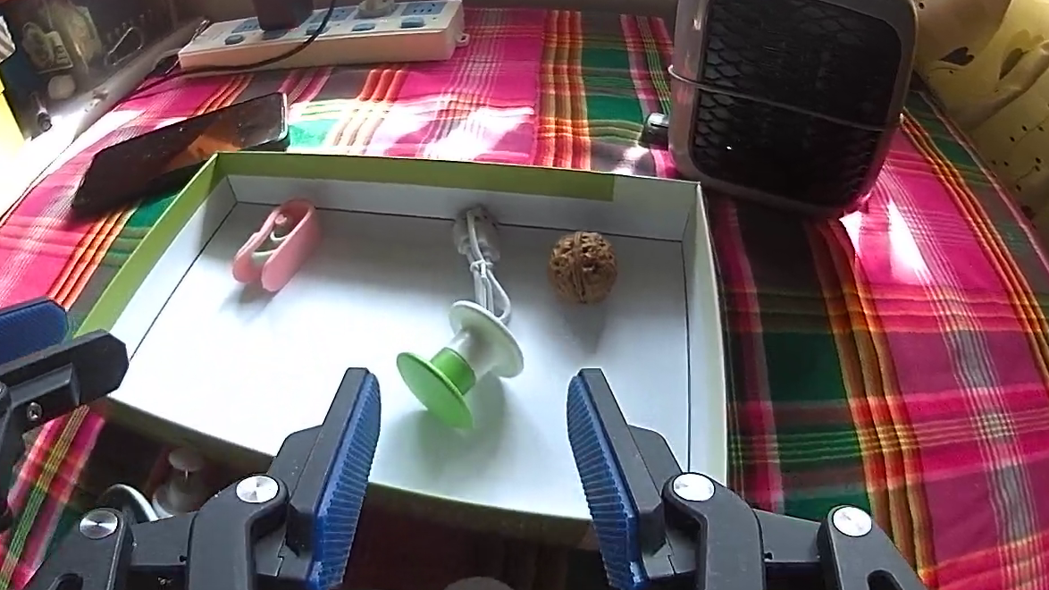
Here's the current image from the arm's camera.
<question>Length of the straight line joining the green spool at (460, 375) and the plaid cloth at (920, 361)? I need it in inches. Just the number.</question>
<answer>8.1</answer>
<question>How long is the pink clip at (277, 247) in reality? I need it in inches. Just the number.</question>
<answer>2.0</answer>
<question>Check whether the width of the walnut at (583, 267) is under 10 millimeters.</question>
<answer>nope</answer>
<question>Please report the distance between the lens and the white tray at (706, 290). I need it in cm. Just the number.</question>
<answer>18.8</answer>
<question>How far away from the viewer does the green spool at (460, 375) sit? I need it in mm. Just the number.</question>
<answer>177</answer>
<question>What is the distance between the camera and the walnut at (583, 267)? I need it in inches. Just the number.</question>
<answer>8.2</answer>
